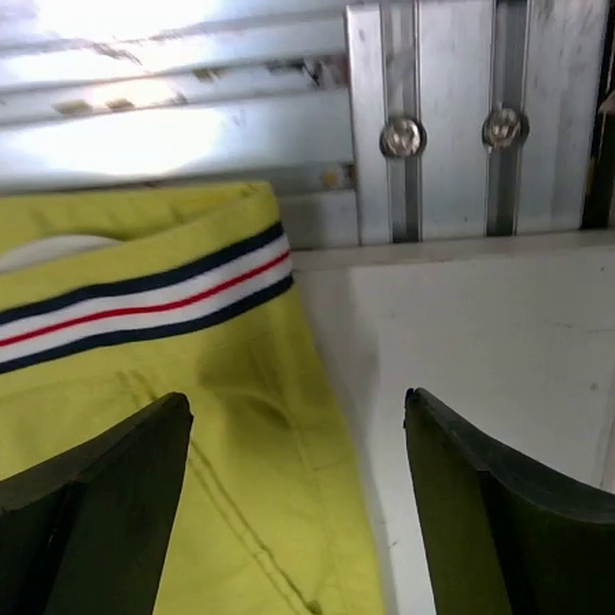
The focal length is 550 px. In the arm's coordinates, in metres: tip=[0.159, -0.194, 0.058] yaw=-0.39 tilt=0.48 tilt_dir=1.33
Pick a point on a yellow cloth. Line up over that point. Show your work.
Yellow cloth: pixel (272, 569)
Where the gripper would land: (305, 361)
Gap right in the image ~ -0.013 m
Gap up in the image ~ -0.083 m
Image right, in the arm's axes = (cos(yaw), sin(yaw)) = (cos(-0.39), sin(-0.39)) = (0.925, -0.380)
Image up, in the arm's axes = (-sin(yaw), cos(yaw)) = (0.380, 0.925)
Move = gap right * image right + gap up * image up = -0.013 * (0.925, -0.380) + (-0.083) * (0.380, 0.925) = (-0.044, -0.072) m
Goal = tip + move = (0.159, -0.194) + (-0.044, -0.072) = (0.115, -0.266) m
Distance to move = sqrt((-0.044)**2 + (-0.072)**2) = 0.084 m
Lined up already (within 0.02 m)? 0.084 >= 0.02, so no
